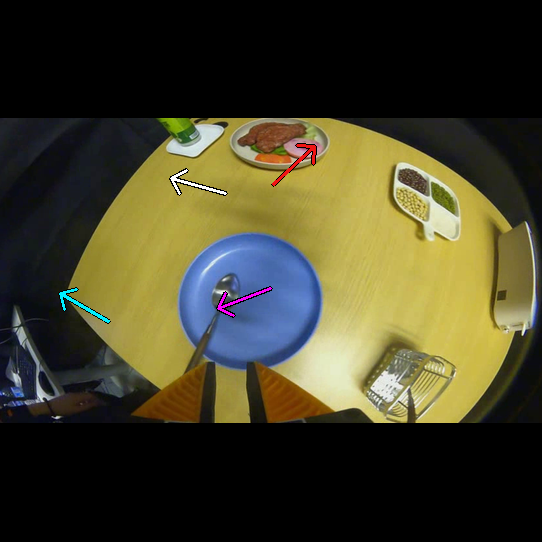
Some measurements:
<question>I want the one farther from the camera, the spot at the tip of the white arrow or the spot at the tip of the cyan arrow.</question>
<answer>Between the spot at the tip of the white arrow and the spot at the tip of the cyan arrow, the greater distance from the camera belongs to the spot at the tip of the cyan arrow.</answer>
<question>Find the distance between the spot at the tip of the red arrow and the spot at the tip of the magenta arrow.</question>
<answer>The vector from the spot at the tip of the red arrow to the spot at the tip of the magenta arrow has a length of 0.408 m.</answer>
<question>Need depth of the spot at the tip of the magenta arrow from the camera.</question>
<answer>From where the picture was taken, the spot at the tip of the magenta arrow is about 0.304 m away.</answer>
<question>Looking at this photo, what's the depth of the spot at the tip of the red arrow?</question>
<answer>The spot at the tip of the red arrow sits 0.370 m from the camera.</answer>
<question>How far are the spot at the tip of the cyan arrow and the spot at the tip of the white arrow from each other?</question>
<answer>The estimated distance from the spot at the tip of the white arrow to the spot at the tip of the cyan arrow is 0.892 m.</answer>
